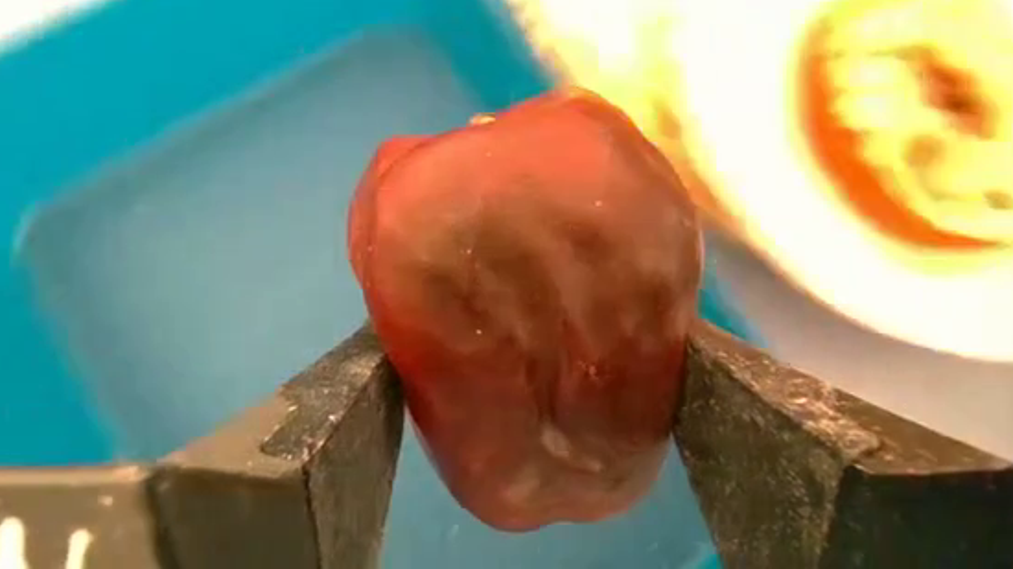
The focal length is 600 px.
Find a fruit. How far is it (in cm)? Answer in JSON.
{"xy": [527, 236], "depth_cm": 7.7}
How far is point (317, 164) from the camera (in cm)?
22.0
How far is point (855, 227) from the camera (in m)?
0.214
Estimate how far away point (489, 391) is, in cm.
8.3
